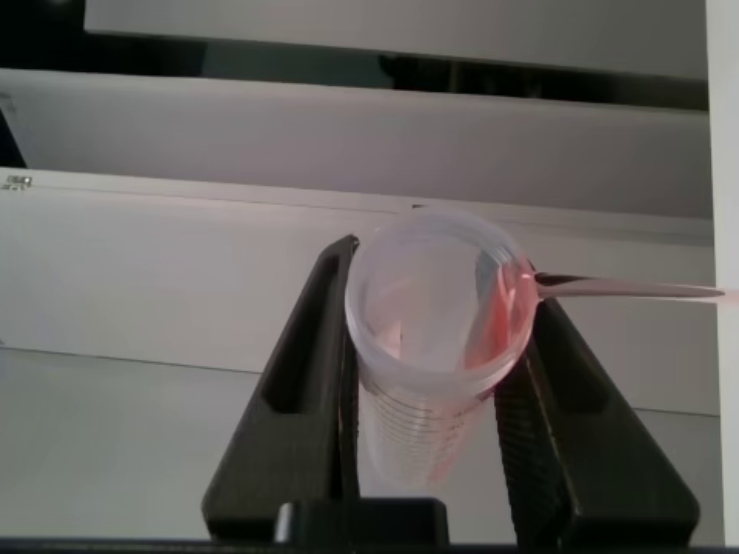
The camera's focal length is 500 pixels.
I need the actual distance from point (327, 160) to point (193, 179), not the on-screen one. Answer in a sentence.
The vector from point (327, 160) to point (193, 179) has a length of 0.30 metres.
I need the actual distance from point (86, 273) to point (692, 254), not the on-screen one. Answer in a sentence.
The vector from point (86, 273) to point (692, 254) has a length of 1.04 metres.
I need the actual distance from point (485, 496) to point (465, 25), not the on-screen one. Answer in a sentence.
The vector from point (485, 496) to point (465, 25) has a length of 1.14 metres.
